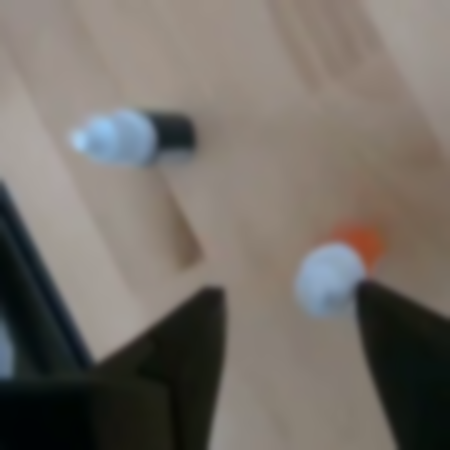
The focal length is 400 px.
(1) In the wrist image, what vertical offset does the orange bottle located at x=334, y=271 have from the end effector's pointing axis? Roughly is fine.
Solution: Up 8 mm.
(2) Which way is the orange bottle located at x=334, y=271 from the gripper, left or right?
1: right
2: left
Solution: 1
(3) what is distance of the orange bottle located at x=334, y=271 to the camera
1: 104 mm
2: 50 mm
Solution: 1
